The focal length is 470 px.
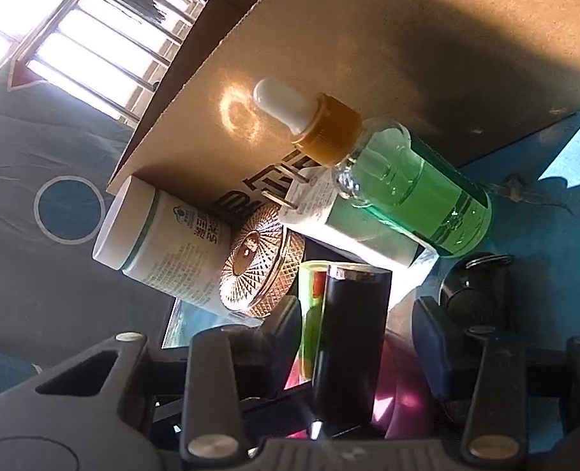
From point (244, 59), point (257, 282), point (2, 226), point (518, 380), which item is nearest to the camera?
point (518, 380)

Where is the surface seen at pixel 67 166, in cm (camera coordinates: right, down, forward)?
(-70.2, -20.0, 137.2)

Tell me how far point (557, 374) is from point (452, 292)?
0.076 meters

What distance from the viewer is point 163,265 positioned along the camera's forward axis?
0.817 feet

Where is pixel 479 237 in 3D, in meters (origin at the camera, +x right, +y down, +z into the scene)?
(0.071, 0.002, 0.170)

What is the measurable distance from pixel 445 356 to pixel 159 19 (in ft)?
6.684

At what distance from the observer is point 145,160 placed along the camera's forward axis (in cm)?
24.5

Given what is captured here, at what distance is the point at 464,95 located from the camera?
0.158 meters

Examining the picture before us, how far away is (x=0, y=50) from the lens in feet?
5.154

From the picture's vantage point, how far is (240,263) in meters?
0.236

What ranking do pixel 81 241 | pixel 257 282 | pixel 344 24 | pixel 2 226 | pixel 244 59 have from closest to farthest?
pixel 344 24, pixel 244 59, pixel 257 282, pixel 2 226, pixel 81 241

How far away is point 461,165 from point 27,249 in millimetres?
1329

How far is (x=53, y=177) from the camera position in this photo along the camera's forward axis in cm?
133.7

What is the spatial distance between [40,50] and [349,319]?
1.756 m

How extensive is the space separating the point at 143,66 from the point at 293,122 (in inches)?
71.01

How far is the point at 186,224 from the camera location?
0.833 feet

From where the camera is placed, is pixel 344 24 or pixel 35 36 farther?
pixel 35 36

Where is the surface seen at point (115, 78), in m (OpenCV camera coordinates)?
(-0.664, -0.562, 1.630)

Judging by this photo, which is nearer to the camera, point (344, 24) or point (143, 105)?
point (344, 24)

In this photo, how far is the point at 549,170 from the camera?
0.156 m

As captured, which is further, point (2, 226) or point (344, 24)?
point (2, 226)

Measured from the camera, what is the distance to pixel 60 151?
54.04 inches
